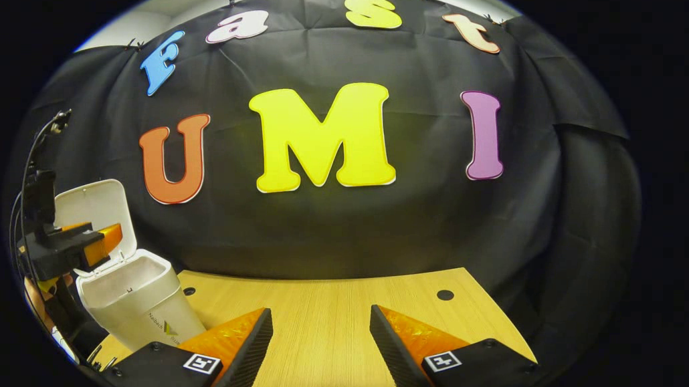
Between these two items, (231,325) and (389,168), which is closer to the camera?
(231,325)

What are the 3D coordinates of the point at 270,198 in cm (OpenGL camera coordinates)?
(-20.6, -1.4, -57.0)

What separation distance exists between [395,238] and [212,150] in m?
0.629

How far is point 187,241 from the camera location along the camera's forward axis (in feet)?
1.921

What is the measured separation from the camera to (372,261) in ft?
2.135

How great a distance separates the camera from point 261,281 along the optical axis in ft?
2.130

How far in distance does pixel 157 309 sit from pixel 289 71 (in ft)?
2.322

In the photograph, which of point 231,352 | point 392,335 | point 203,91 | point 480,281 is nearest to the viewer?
point 231,352

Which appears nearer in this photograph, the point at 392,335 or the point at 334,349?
the point at 392,335

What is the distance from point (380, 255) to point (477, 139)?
514mm

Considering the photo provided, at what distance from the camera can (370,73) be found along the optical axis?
0.512 m

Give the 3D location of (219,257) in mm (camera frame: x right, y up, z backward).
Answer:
(-427, -243, -611)

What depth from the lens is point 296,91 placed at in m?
0.519

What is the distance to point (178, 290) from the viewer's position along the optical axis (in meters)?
0.252

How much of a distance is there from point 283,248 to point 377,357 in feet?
1.461

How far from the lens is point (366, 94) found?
520 millimetres

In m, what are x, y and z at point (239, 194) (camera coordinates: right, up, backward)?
(-0.299, 0.001, -0.561)

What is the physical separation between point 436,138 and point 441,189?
0.163m

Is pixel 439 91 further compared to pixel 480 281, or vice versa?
pixel 480 281

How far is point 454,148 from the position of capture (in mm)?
545

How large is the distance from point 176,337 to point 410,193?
67.4 centimetres

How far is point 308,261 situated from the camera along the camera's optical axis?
63.7cm

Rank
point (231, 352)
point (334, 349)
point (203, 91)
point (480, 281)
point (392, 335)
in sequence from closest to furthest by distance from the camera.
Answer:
point (231, 352) < point (392, 335) < point (334, 349) < point (203, 91) < point (480, 281)
